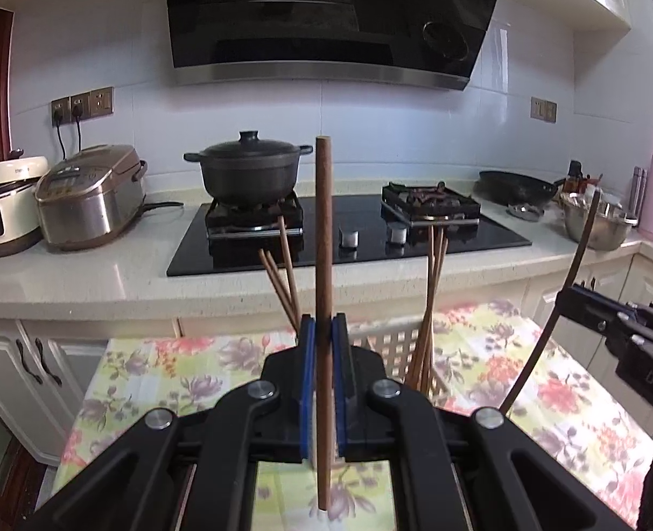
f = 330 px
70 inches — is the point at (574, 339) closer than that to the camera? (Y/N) Y
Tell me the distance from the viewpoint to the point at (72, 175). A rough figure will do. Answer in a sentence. That's 22 inches.
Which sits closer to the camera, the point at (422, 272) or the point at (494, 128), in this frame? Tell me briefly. The point at (422, 272), it seems.
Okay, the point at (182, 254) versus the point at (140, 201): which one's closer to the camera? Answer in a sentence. The point at (182, 254) is the nearer one.
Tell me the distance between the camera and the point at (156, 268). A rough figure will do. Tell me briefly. Somewhere near 23 inches.
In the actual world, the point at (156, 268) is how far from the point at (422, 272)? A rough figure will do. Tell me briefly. roughly 19 inches
